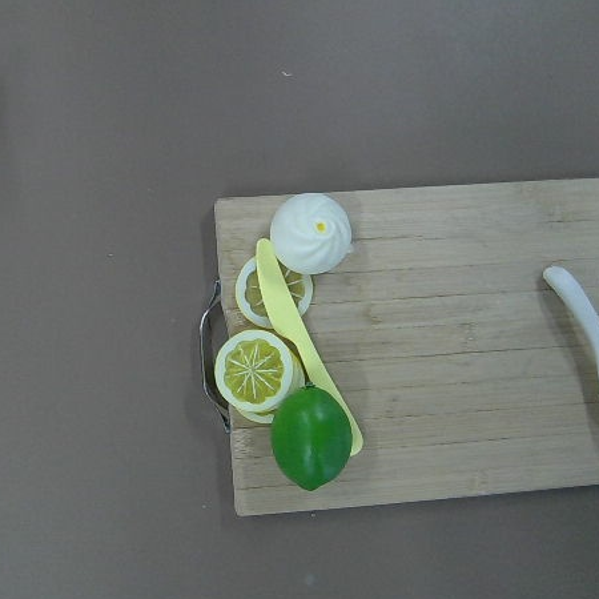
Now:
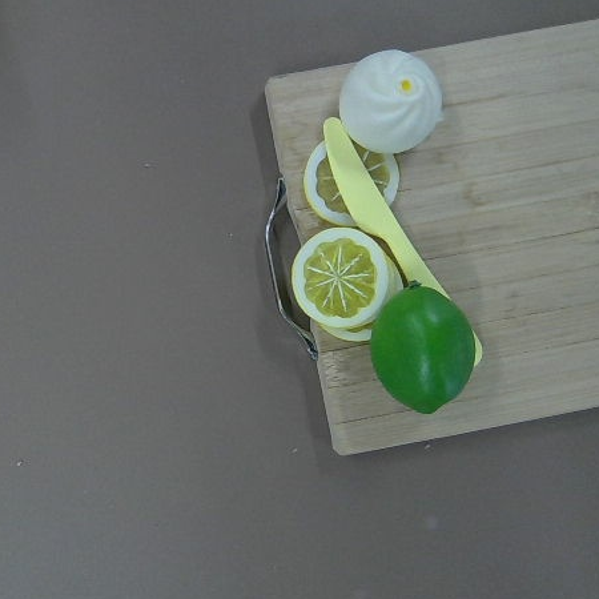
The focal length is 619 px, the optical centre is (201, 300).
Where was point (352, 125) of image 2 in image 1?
[278, 248]
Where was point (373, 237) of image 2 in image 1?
[284, 340]
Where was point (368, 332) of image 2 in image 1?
[271, 417]
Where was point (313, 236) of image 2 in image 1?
[236, 334]
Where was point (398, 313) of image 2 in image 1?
[292, 408]
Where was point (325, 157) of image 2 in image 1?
[254, 270]
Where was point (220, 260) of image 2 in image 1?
[161, 340]
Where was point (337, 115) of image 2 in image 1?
[268, 237]
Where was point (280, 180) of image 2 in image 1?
[217, 282]
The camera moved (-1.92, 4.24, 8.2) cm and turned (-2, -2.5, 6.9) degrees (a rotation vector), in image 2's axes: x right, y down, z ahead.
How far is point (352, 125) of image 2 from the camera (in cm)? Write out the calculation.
Match in image 1: (278, 248)
Lens distortion: small
With the camera's turn undone = (278, 248) rotated by (2, 2.5, -6.9) degrees = (298, 215)
Disparity in y = 215 − 125 = 90 px
Pixels from centre = 215 − 300 = -85 px
Depth = (focal length × move down − pixels from centre × move ahead) / disparity = (619 × 4.24 − (-85) × 8.2) / 90 = (2624.56 − (-697)) / 90 = 3321.56 / 90 = 36.9 cm
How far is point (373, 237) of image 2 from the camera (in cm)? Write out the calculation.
Match in image 1: (284, 340)
Lens distortion: small
With the camera's turn undone = (284, 340) rotated by (2, 2.5, -6.9) degrees = (314, 307)
Disparity in y = 307 − 237 = 70 px
Pixels from centre = 307 − 300 = 7 px
Depth = (focal length × move down − pixels from centre × move ahead) / disparity = (619 × 4.24 − 7 × 8.2) / 70 = (2624.56 − 57.4) / 70 = 2567.16 / 70 = 36.7 cm
